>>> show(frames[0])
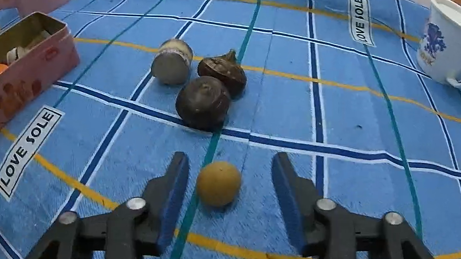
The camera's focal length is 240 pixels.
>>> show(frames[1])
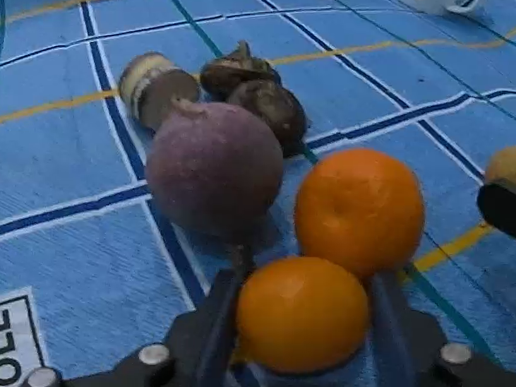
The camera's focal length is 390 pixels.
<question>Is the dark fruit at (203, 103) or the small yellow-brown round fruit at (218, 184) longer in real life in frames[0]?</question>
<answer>the dark fruit</answer>
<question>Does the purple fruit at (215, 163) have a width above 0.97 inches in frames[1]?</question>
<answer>yes</answer>
